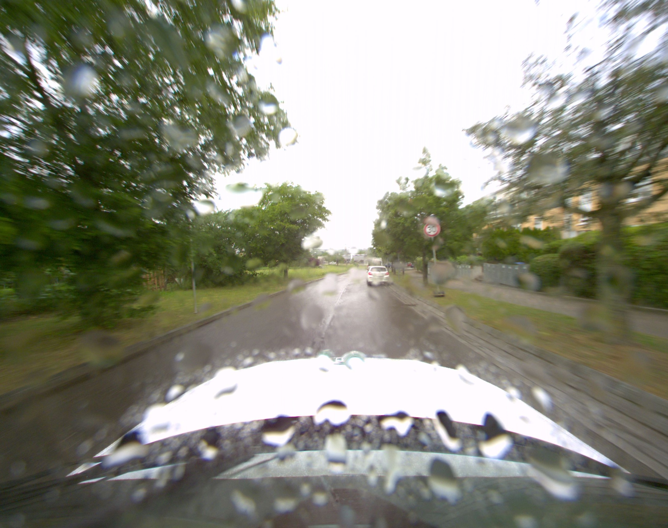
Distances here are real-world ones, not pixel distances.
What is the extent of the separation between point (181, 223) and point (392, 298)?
28.5 feet

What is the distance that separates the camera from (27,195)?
3206mm

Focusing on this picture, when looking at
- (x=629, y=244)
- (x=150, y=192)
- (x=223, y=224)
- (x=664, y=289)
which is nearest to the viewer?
(x=150, y=192)

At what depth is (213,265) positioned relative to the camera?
47.0ft

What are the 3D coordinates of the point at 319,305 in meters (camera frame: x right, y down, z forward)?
(-0.71, 1.62, 9.49)

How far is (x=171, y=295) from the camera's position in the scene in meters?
11.9

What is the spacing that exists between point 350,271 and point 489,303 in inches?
1663

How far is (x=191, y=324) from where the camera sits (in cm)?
627

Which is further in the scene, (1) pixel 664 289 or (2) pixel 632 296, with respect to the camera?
(2) pixel 632 296

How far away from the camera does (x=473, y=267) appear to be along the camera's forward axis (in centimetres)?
1892

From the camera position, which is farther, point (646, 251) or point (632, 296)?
point (632, 296)

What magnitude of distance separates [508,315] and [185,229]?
28.7ft

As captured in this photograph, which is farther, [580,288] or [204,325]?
[580,288]

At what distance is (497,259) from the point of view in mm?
19270

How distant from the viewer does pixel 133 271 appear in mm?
5032

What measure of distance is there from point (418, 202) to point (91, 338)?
11575 millimetres

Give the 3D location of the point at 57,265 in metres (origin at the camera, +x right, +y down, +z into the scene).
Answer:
(-4.56, 0.04, 4.05)

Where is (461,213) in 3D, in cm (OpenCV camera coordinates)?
(511, -201, 1038)

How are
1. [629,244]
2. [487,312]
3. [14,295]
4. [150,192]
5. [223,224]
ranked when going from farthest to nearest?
1. [223,224]
2. [14,295]
3. [629,244]
4. [487,312]
5. [150,192]

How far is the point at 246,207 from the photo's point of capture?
16082mm

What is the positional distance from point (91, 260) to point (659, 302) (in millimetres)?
13718

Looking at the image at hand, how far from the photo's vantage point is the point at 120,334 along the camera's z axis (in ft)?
17.3

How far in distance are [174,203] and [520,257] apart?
70.4ft
